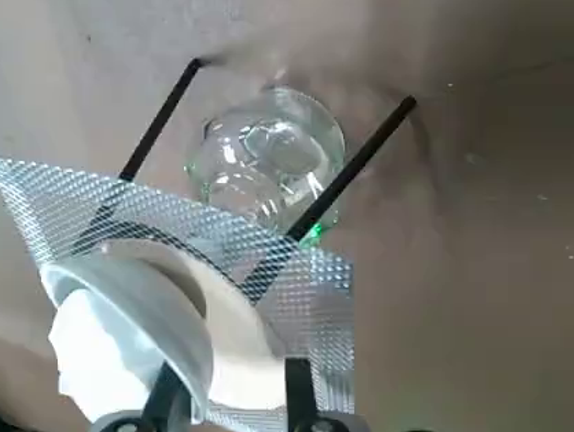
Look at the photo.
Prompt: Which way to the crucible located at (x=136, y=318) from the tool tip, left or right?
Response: Left.

